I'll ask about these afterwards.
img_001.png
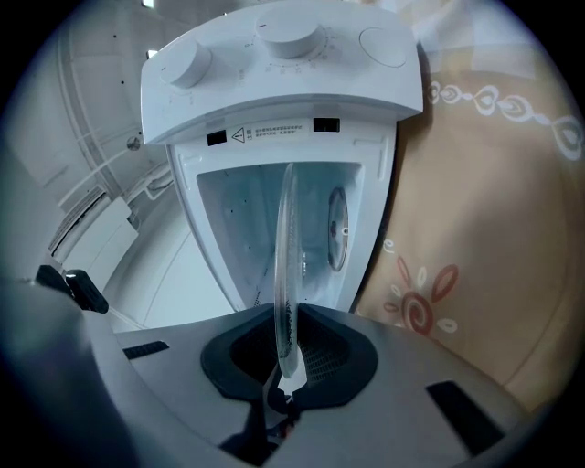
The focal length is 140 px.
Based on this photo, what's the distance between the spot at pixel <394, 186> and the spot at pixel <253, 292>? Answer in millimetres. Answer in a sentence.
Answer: The actual distance between the spot at pixel <394, 186> and the spot at pixel <253, 292> is close to 321 mm.
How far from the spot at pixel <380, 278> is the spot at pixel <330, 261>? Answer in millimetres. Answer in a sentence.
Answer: As the crow flies, the spot at pixel <330, 261> to the spot at pixel <380, 278> is 170 mm.
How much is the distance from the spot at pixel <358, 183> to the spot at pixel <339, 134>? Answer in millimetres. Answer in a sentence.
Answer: Measured in 3D, the distance from the spot at pixel <358, 183> to the spot at pixel <339, 134> is 50 mm.
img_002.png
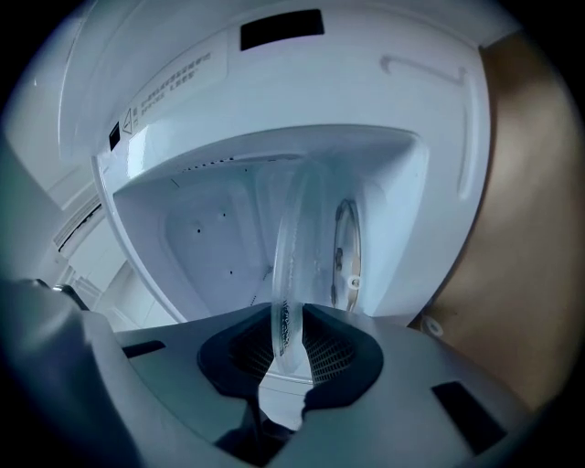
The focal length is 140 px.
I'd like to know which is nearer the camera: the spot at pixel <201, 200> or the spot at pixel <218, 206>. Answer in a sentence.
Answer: Comparing the spot at pixel <201, 200> and the spot at pixel <218, 206>, the smaller distance from the camera belongs to the spot at pixel <201, 200>.
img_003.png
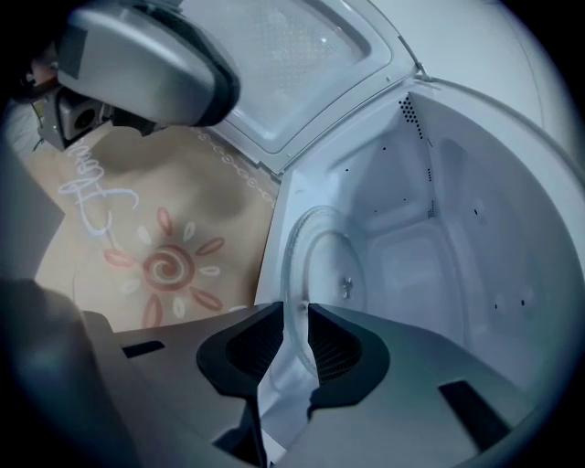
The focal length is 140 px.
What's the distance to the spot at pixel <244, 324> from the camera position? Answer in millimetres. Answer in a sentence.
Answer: The depth of the spot at pixel <244, 324> is 68 mm.
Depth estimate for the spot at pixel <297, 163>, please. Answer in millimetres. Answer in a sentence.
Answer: The distance from the camera to the spot at pixel <297, 163> is 177 mm.
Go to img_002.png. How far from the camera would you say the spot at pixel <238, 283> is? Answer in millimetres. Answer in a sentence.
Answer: The spot at pixel <238, 283> sits 272 mm from the camera.
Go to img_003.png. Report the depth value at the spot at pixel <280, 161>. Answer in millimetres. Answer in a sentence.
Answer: Seen from the camera, the spot at pixel <280, 161> lies at a depth of 182 mm.
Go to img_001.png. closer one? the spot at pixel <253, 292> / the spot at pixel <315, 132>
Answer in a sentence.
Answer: Comparing the spot at pixel <253, 292> and the spot at pixel <315, 132>, the smaller distance from the camera belongs to the spot at pixel <315, 132>.
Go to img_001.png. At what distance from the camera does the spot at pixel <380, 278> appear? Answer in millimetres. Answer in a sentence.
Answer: The distance from the camera to the spot at pixel <380, 278> is 162 mm.
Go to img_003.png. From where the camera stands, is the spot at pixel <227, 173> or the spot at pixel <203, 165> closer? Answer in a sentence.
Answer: From the camera's viewpoint, the closer of the spot at pixel <227, 173> and the spot at pixel <203, 165> is the spot at pixel <203, 165>.
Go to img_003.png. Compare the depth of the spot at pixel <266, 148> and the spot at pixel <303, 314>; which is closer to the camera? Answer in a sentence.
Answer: Between the spot at pixel <303, 314> and the spot at pixel <266, 148>, the nearer to the camera turns out to be the spot at pixel <303, 314>.
